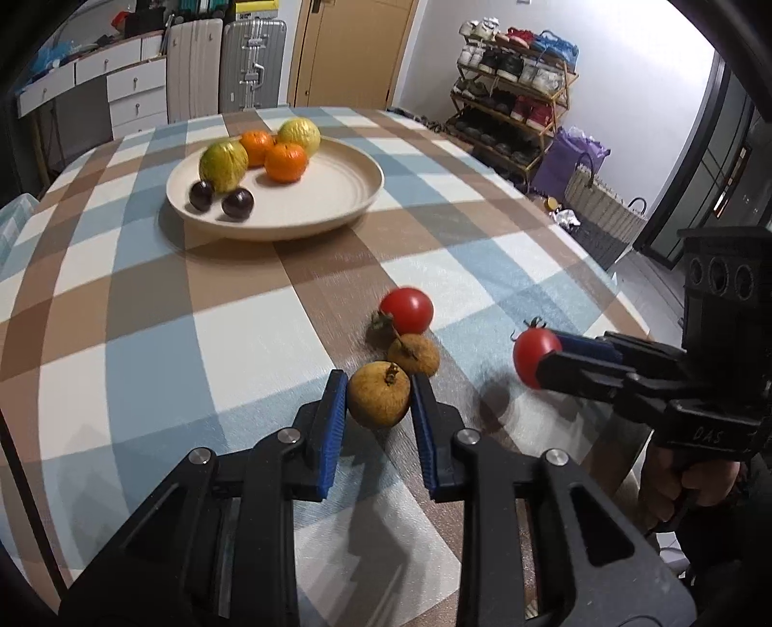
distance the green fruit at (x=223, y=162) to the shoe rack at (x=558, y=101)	65.7 in
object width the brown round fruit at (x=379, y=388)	1.0 in
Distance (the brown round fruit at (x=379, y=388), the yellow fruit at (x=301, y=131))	10.4 in
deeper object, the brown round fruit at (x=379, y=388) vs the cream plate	the cream plate
